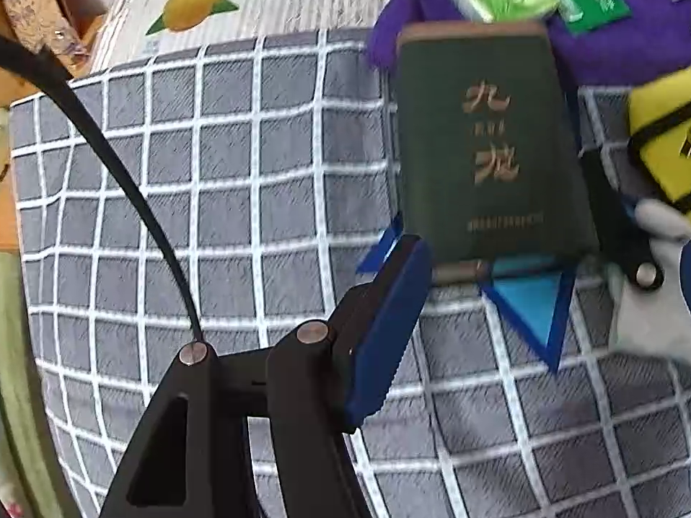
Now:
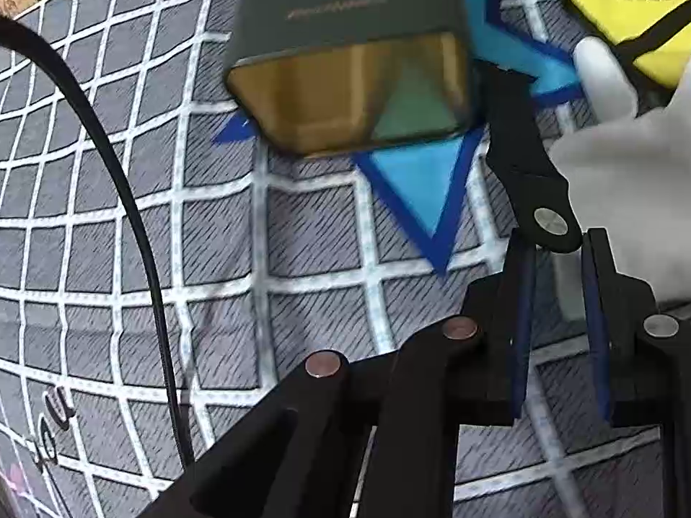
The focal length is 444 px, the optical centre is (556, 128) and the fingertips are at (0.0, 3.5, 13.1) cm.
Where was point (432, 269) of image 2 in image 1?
[548, 368]
